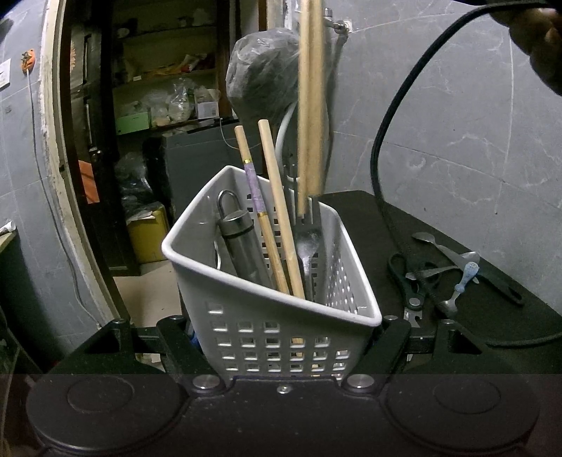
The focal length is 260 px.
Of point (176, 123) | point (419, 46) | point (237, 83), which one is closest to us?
point (419, 46)

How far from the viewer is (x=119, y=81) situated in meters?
1.347

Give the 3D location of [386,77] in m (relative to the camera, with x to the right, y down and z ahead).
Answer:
(0.239, -0.379, 0.490)

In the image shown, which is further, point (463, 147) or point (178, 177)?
point (178, 177)

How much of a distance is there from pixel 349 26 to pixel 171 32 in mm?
1599

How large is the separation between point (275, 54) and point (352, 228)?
43.5 centimetres

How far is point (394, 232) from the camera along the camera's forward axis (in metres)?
0.465

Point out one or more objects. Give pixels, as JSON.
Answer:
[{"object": "basket", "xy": [271, 309]}]

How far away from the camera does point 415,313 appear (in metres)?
0.275

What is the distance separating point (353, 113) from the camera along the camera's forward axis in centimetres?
64.4

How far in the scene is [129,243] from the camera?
4.863ft

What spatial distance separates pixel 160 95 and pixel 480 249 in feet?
6.741

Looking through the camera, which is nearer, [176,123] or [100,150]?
[100,150]

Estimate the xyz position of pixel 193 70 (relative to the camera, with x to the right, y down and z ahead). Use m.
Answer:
(-0.657, -1.242, 1.530)

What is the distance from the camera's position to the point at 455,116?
366 mm

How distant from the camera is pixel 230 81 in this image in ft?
1.901

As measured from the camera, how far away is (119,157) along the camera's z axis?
5.091 feet

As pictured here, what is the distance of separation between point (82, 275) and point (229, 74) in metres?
0.794
